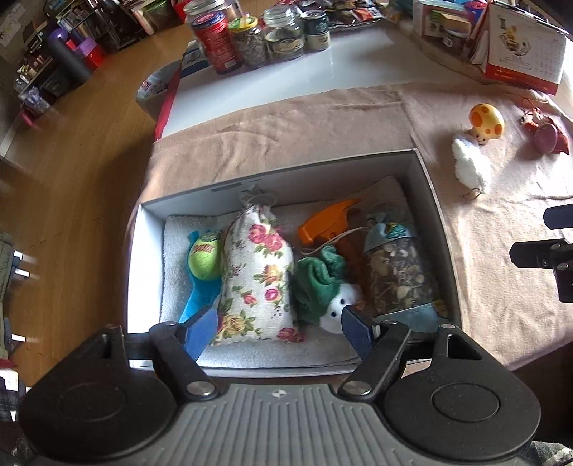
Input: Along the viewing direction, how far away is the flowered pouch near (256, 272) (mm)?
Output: About 259 mm.
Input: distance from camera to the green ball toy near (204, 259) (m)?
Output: Maybe 0.292 m.
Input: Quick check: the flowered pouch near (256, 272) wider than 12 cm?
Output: Nope
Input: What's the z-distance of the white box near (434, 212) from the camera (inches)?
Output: 8.7 in or so.
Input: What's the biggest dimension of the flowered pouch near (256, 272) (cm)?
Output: Best guess, 14.8 cm.
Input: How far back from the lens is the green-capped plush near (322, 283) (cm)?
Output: Roughly 25.4 cm from the viewpoint.
